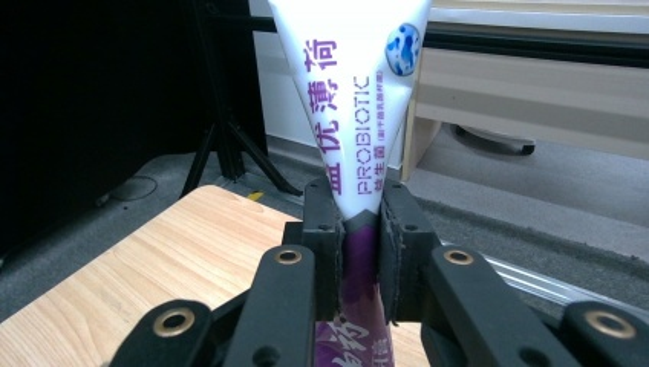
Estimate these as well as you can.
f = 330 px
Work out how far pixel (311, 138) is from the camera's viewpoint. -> About 1.57 metres
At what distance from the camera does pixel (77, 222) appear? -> About 1.41 metres
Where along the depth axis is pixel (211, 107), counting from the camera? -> About 1.34 metres
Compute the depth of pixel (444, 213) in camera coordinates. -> About 1.29 metres
